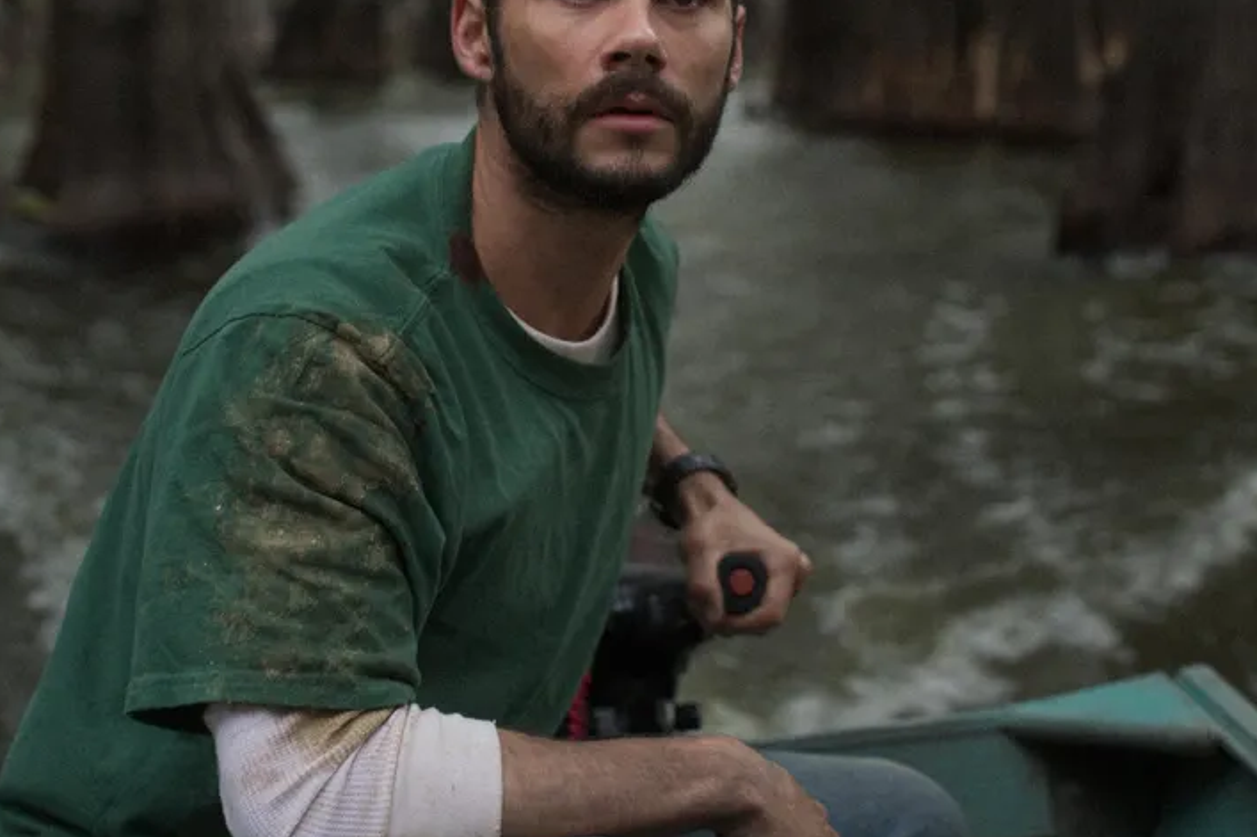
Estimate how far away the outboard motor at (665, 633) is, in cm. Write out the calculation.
Endpoints: (565, 735), (760, 556)
Physical span ≈ 35.1 cm
Span in pixels = sqrt((760 - 565)^2 + (735 - 556)^2) = 265 px
Focal length ≈ 2150 px
Depth = focal length * physical span / span in pixels = 2150 * 35.1 / 265 = 284.8 cm
